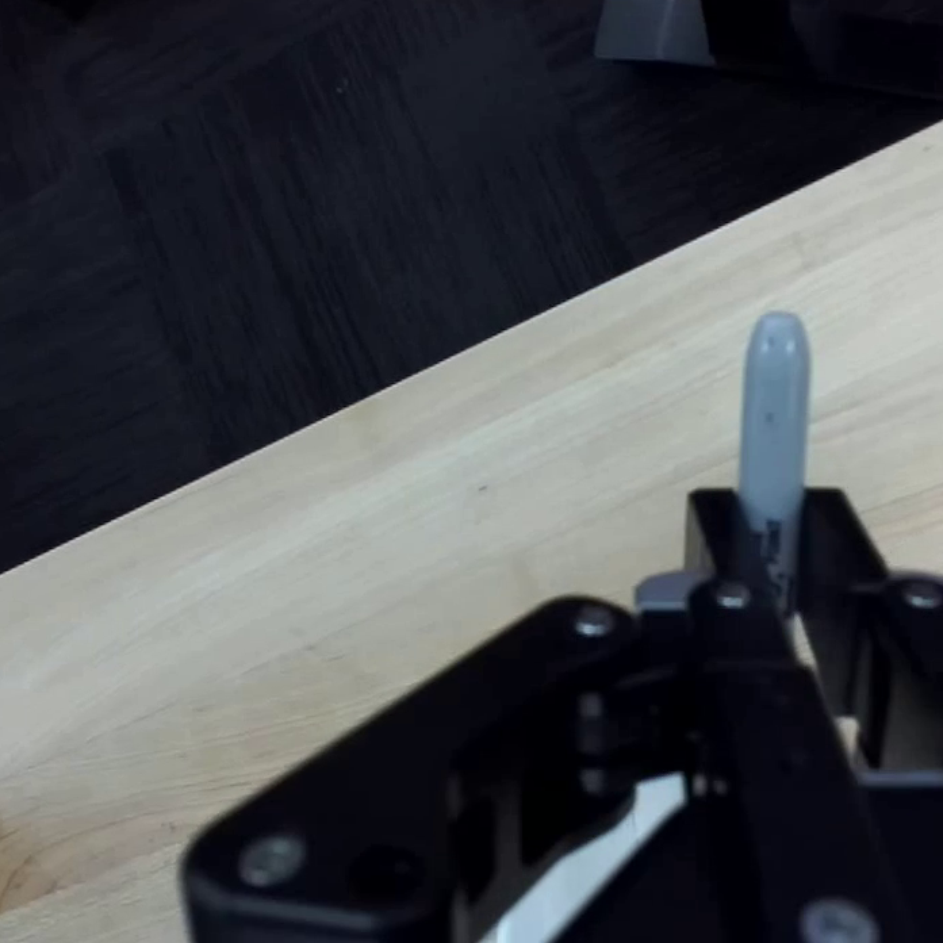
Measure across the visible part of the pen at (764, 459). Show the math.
Real span ≈ 1.1 cm
Endpoints: (741, 458), (806, 461)
Apparent span = sqrt((806 - 741)^2 + (461 - 458)^2) = 65 px
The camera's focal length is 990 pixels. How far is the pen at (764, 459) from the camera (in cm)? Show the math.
Depth = focal length * real span / apparent span = 990 * 1.1 / 65 = 16.8 cm
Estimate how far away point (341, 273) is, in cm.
127.1
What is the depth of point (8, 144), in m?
1.372
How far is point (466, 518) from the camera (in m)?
0.319
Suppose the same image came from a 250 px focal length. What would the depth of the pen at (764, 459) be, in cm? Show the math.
Depth = focal length * real span / apparent span = 250 * 1.1 / 65 = 4.2 cm
